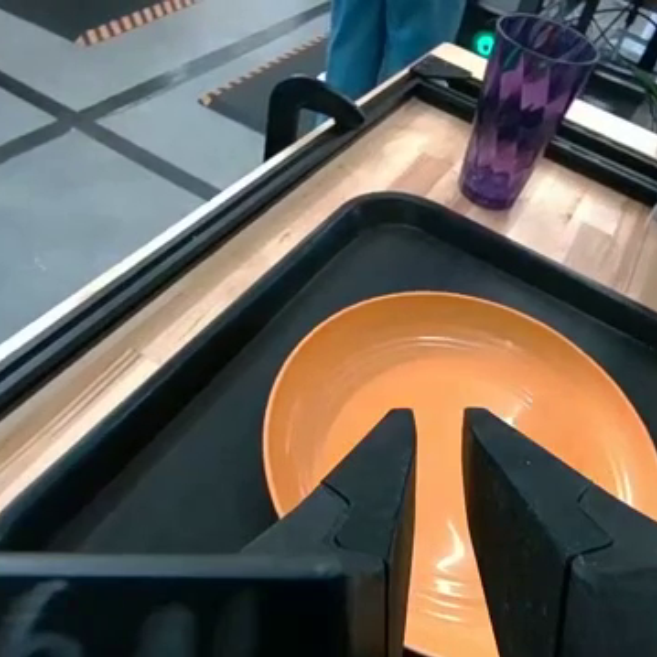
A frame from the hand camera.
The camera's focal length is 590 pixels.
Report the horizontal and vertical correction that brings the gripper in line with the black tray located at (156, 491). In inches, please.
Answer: left by 5.6 in / down by 5.5 in
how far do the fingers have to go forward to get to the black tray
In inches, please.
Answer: 7.3 in
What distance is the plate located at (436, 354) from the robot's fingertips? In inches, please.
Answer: 12.6 in
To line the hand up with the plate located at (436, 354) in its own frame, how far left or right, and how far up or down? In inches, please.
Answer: right by 0.9 in / down by 4.1 in
